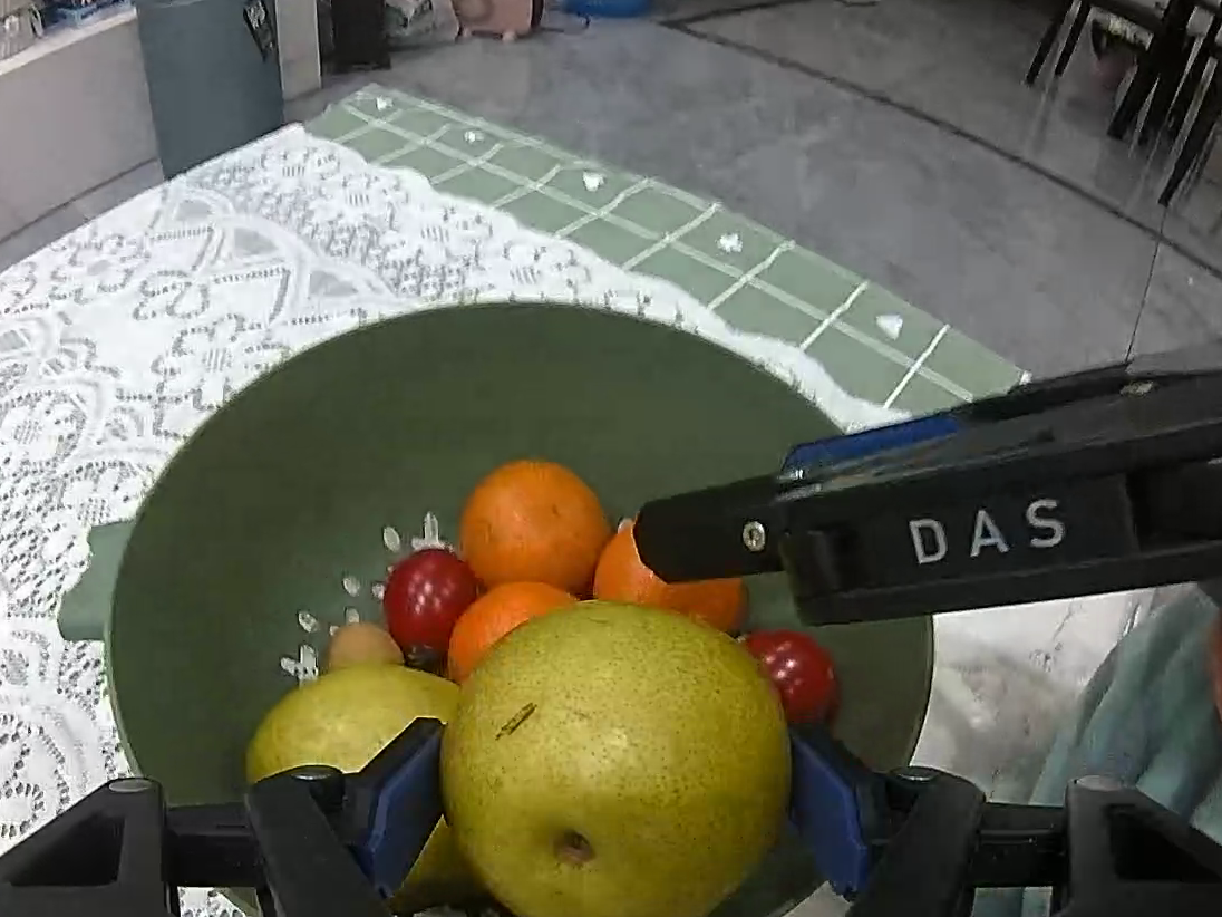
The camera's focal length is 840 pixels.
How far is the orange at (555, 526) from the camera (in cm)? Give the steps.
Real size ≈ 4.6 cm
Endpoints: (460, 520), (610, 531)
Size in pixels = √((610 - 460)² + (531 - 520)²) = 150 px
Distance from the camera = focal length · real size / size in pixels = 840 · 4.6 / 150 = 25.8 cm
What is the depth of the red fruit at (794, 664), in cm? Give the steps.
Real size ≈ 2.6 cm
Endpoints: (775, 631), (826, 720)
Size in pixels = √((826 - 775)² + (720 - 631)²) = 103 px
Distance from the camera = focal length · real size / size in pixels = 840 · 2.6 / 103 = 21.2 cm
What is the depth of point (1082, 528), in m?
0.091
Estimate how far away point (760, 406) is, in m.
0.240
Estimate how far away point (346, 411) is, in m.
0.238
